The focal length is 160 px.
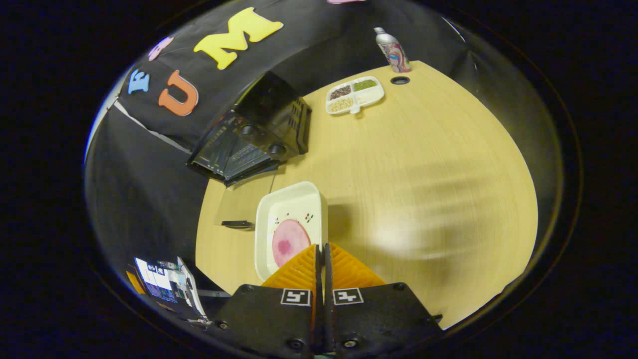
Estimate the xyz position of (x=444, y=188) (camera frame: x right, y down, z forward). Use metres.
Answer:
(0.174, 0.009, 0.172)

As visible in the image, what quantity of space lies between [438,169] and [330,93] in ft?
1.280

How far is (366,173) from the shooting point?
0.257 meters

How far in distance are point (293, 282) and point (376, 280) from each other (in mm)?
53

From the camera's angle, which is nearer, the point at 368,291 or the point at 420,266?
the point at 368,291

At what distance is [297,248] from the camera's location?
0.175m

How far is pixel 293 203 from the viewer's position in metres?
0.218

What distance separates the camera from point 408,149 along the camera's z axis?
22.8 centimetres

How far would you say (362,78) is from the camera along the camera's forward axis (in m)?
0.359

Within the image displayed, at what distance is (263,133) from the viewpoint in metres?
0.274

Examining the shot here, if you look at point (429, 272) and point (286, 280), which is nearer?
point (286, 280)

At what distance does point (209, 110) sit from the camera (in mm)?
542

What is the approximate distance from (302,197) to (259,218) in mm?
86

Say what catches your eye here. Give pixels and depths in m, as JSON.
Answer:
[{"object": "white plate", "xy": [286, 212], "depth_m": 0.220}, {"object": "worktop", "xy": [424, 164], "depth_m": 0.203}]

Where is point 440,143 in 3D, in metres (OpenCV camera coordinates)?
(0.196, -0.072, 0.196)

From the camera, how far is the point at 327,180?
11.74 inches

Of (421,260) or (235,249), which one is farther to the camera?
(235,249)

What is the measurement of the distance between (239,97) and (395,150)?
0.308 m
